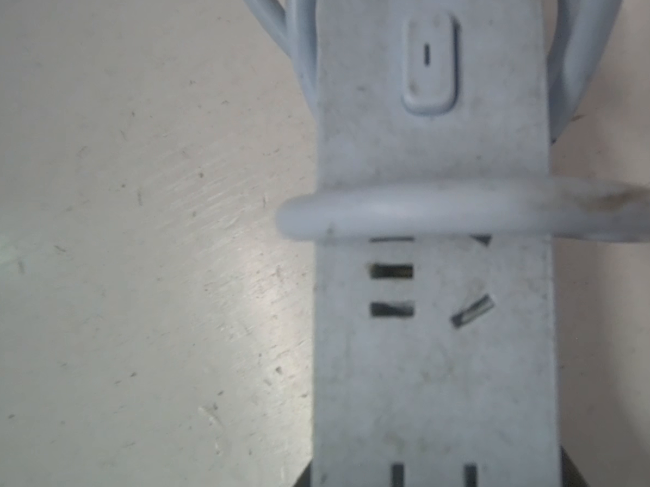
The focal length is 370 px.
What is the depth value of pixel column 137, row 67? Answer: Approx. 13.8 cm.
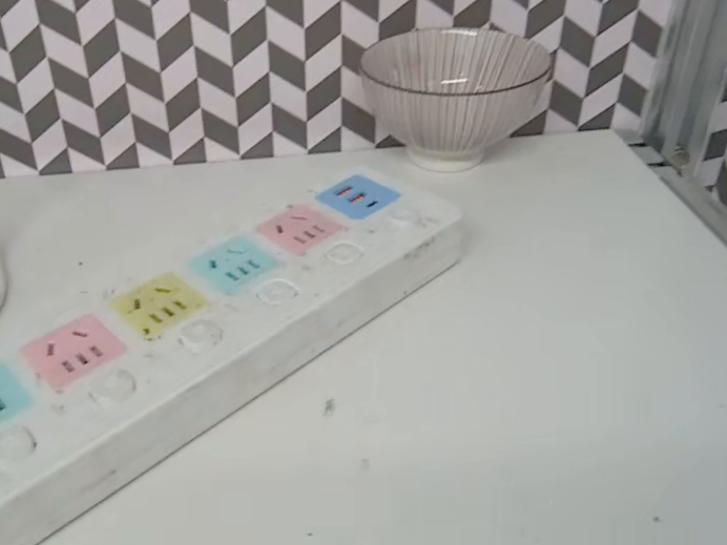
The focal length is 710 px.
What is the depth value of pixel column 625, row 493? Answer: Approx. 29.1 cm.
